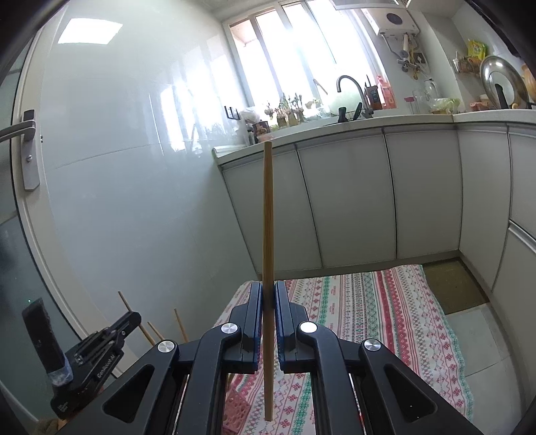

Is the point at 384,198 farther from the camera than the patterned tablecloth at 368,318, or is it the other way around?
The farther one is the point at 384,198.
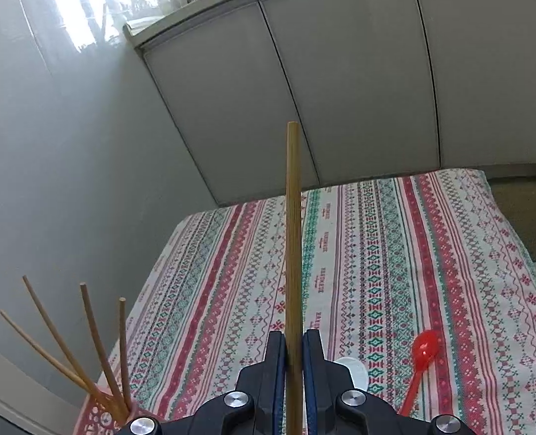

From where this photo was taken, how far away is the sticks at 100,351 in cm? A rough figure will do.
18cm.
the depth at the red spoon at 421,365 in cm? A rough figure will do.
Its depth is about 25cm.
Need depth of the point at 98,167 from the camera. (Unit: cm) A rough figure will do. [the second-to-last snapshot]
42cm.
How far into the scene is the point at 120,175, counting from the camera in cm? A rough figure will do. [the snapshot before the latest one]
Somewhere near 50cm.
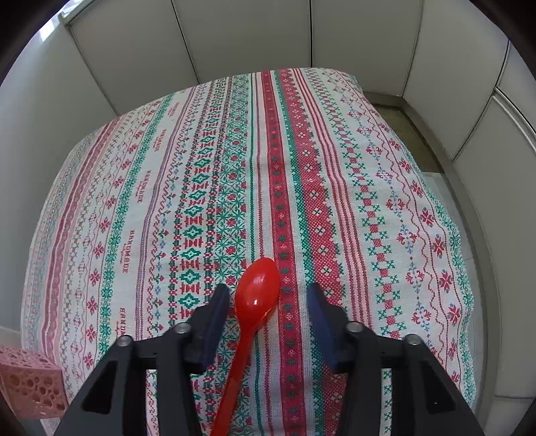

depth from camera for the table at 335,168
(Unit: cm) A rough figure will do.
The table at 335,168 sits about 16cm away.
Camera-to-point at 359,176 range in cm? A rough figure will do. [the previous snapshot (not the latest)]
Roughly 97cm.
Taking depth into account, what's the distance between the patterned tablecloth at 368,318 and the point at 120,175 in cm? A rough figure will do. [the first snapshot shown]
Approximately 80cm.
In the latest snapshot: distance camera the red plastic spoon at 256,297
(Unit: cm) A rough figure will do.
It's roughly 12cm from the lens.
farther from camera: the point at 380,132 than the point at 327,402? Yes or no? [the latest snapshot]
Yes.
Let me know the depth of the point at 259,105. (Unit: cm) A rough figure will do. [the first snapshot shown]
I'd say 138cm.
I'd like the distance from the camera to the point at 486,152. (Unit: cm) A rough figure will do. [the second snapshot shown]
79cm.
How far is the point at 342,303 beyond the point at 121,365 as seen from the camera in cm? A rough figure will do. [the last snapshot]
7cm, approximately.
